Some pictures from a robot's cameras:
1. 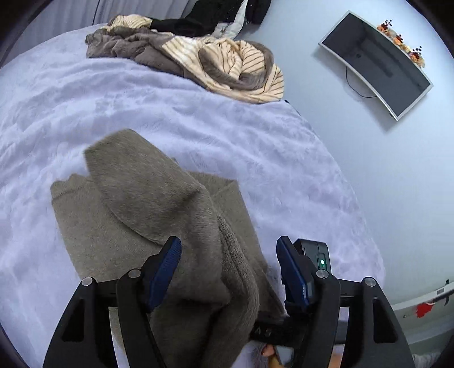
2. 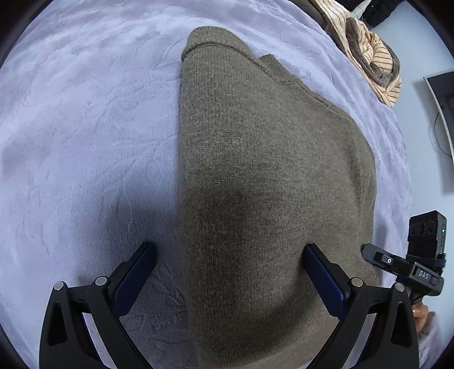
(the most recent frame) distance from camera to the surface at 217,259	0.073 metres
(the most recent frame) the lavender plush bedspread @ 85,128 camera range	0.077 metres
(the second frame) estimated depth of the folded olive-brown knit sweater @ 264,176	0.080 metres
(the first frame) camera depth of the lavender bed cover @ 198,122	0.305 metres
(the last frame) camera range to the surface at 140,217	0.091 metres
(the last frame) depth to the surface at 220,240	0.074 metres
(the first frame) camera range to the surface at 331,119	0.968 metres
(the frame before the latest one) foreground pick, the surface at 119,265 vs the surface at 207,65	the surface at 119,265
